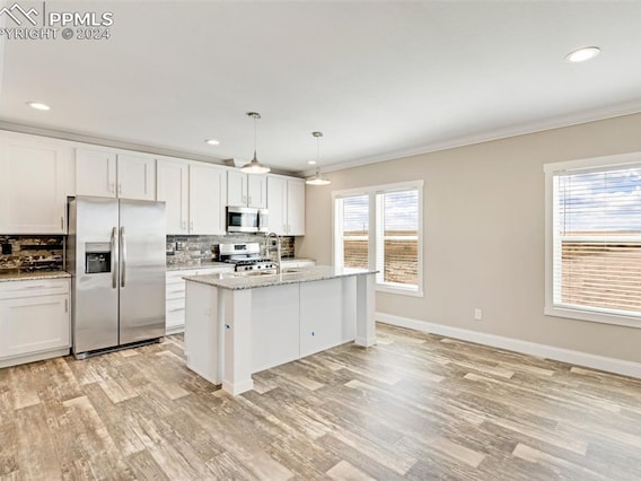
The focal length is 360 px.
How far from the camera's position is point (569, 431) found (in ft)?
7.76

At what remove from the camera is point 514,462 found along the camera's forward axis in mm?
2074

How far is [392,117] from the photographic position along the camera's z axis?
3.73 metres

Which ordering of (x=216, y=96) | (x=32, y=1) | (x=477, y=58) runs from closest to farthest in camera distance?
(x=32, y=1)
(x=477, y=58)
(x=216, y=96)

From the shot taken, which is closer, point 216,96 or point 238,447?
point 238,447

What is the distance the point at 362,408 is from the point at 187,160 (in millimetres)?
4082

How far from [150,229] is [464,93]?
3744 millimetres

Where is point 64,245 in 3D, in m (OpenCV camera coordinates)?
(-3.10, 0.06, 4.47)

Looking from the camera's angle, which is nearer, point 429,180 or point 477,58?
point 477,58

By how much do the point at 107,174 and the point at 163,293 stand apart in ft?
5.25

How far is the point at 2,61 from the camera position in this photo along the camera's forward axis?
2588mm

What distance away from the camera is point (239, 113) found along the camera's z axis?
11.8 feet

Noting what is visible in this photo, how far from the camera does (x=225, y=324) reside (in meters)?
3.16

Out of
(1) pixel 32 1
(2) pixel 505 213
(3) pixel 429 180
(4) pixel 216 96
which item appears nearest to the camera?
(1) pixel 32 1

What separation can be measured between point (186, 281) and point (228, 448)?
5.79 ft

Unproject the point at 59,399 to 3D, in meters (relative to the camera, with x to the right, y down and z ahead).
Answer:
(-2.11, 1.28, 2.97)

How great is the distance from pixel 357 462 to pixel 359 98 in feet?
9.23

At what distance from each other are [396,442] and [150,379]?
229 cm

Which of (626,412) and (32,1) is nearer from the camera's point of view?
(32,1)

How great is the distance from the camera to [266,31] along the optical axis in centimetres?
218

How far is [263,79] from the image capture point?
112 inches

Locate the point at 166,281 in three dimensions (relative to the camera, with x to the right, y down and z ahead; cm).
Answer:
(-198, 53, 469)

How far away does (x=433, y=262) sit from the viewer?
4.77 metres
